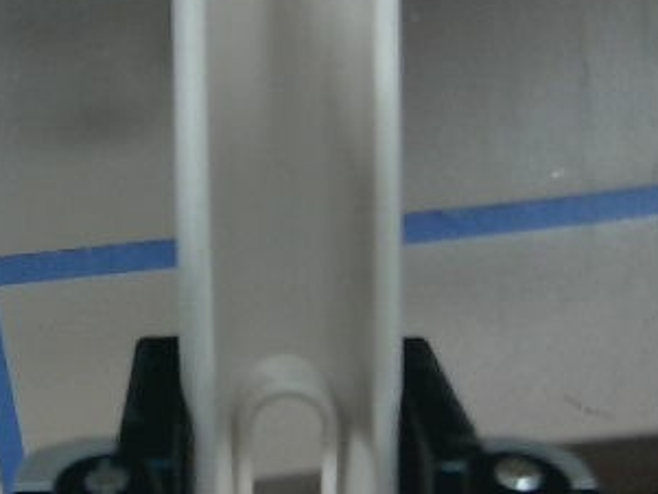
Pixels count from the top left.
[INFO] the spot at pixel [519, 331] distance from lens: 0.332 metres
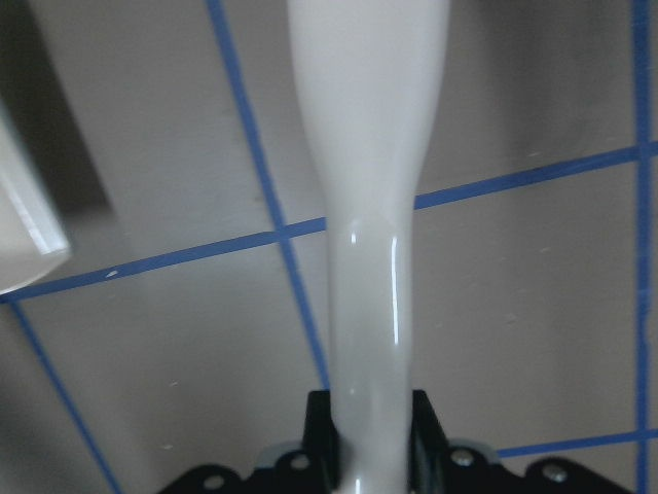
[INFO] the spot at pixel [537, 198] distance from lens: 0.321 metres
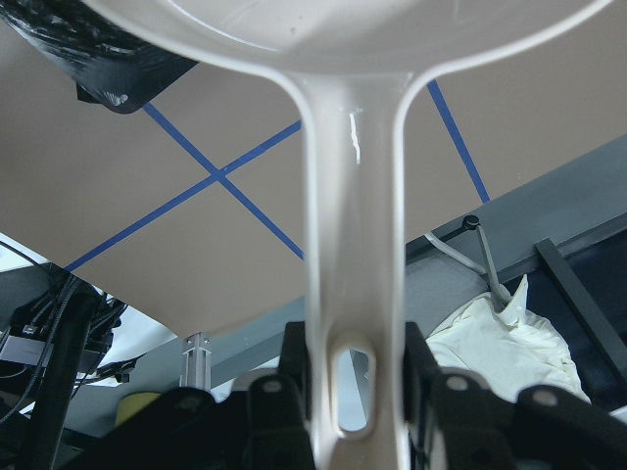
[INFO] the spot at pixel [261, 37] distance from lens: 0.182 metres
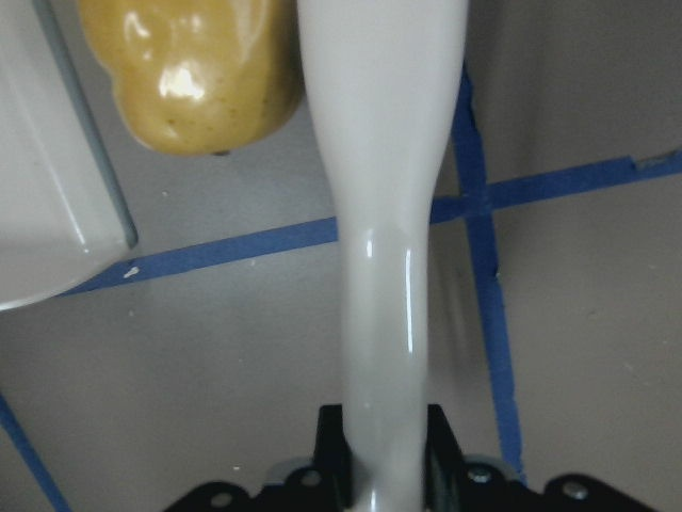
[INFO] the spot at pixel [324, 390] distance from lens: 0.221 metres
